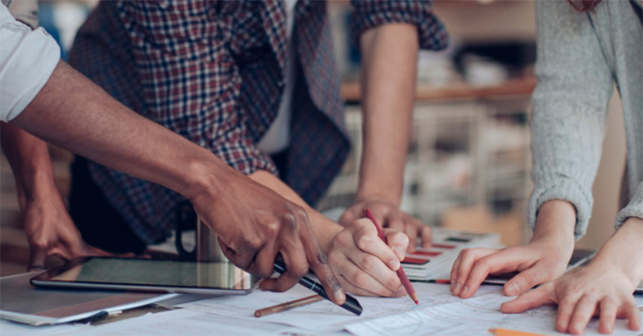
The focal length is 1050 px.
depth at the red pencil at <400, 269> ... 4 feet.
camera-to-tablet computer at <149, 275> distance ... 4 feet.
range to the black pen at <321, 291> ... 3 feet.
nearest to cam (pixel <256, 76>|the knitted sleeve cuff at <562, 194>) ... The knitted sleeve cuff at <562, 194>.
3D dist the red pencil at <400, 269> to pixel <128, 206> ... 2 feet.
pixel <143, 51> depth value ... 4 feet.
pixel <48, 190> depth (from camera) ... 4 feet.
